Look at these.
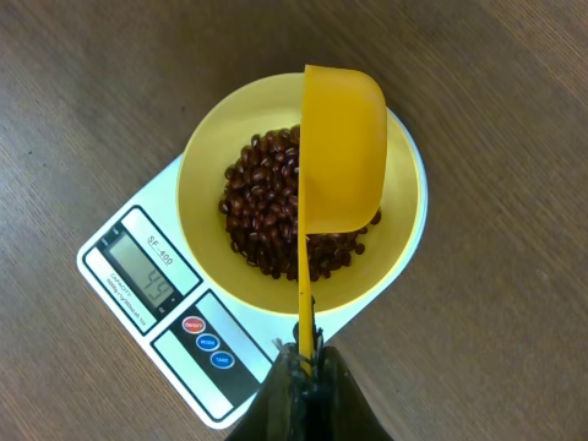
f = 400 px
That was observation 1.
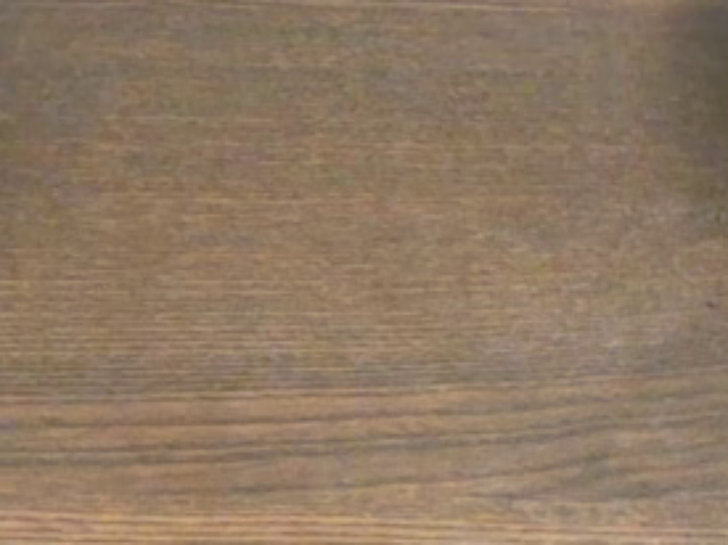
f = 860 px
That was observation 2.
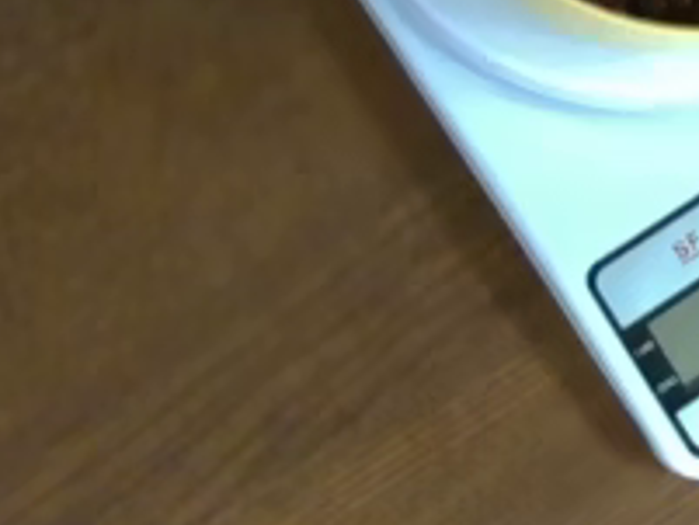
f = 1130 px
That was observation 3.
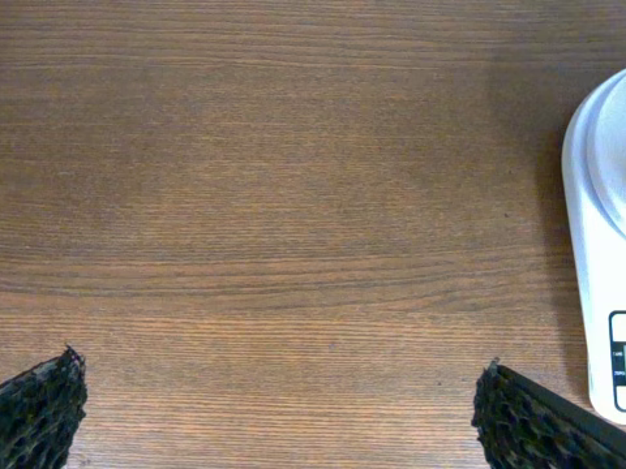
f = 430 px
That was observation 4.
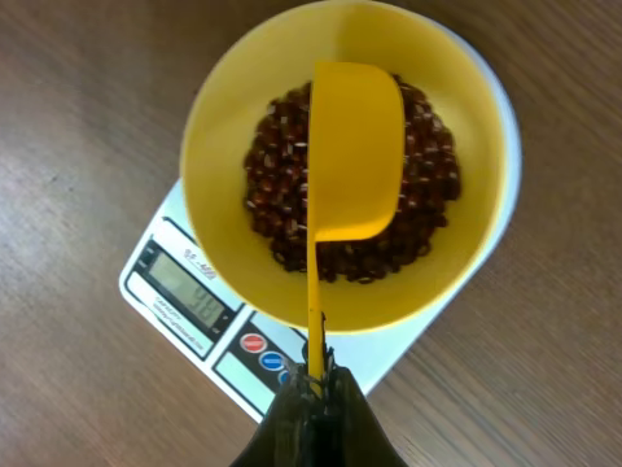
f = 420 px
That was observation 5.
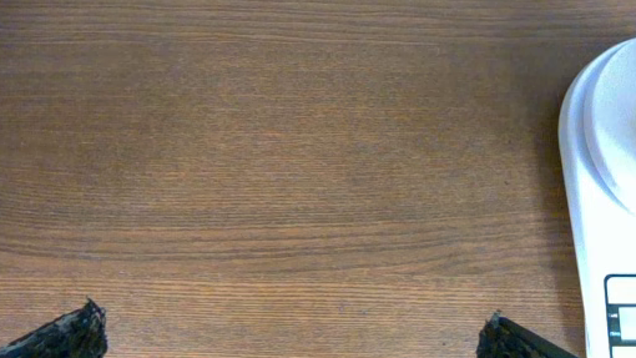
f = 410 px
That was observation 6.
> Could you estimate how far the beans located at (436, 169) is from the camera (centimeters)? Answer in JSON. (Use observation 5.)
{"result_cm": 17.6}
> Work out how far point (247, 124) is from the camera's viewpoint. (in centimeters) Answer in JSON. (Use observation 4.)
{"result_cm": 29.0}
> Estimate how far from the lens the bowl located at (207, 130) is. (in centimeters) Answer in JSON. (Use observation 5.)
{"result_cm": 17.3}
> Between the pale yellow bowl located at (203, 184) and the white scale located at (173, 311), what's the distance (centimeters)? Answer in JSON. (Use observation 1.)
{"result_cm": 9.3}
